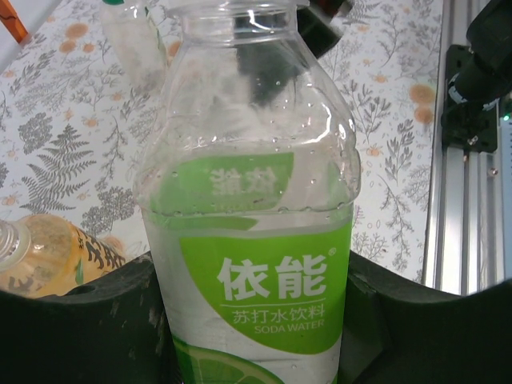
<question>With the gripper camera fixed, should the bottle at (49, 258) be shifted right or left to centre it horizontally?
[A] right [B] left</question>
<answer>[A]</answer>
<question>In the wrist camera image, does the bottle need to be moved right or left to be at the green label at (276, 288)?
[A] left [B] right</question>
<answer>[B]</answer>
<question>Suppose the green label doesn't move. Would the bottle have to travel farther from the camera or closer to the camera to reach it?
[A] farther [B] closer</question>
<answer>[B]</answer>
